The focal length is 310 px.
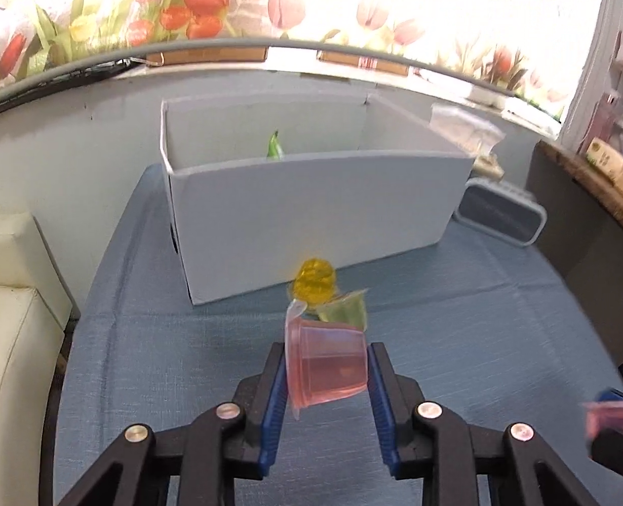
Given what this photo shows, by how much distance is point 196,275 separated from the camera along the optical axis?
0.744 ft

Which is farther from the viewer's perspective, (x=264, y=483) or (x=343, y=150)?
(x=343, y=150)

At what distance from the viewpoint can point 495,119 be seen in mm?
569

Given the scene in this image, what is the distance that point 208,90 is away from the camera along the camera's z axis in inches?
18.33

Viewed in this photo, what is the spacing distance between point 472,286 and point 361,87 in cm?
40.1

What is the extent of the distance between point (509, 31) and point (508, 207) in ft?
1.471

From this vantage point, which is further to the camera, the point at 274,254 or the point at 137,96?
the point at 137,96

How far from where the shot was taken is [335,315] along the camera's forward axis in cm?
22.6

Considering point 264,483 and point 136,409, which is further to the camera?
point 136,409

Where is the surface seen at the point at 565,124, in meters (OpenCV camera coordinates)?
(0.671, -0.361, 0.575)

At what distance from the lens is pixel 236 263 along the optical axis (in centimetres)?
23.7

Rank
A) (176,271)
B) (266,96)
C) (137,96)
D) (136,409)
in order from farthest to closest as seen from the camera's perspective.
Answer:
(137,96) > (266,96) > (176,271) > (136,409)

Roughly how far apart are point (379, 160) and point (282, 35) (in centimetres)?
34.5

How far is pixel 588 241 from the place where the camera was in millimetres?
933

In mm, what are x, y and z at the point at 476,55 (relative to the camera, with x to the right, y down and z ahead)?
(331, -415, 480)

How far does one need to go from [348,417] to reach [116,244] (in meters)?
0.282

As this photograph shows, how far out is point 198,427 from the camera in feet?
0.231

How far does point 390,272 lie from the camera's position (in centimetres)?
30.8

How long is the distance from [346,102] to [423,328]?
318mm

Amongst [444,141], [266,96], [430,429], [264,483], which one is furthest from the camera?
[266,96]

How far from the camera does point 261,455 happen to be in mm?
64

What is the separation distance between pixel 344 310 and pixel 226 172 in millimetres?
128

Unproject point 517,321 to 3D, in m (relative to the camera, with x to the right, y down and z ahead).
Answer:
(0.220, 0.071, 0.275)
